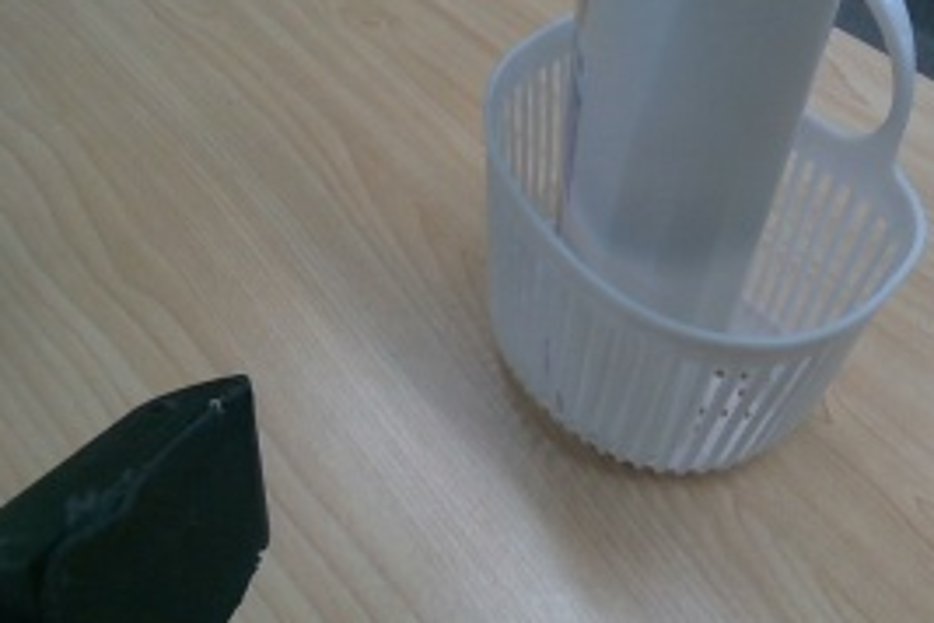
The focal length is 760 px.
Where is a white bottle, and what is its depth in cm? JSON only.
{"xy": [704, 12], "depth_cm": 13.2}
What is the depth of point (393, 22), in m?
0.41
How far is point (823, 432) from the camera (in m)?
0.27
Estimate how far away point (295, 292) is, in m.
0.30
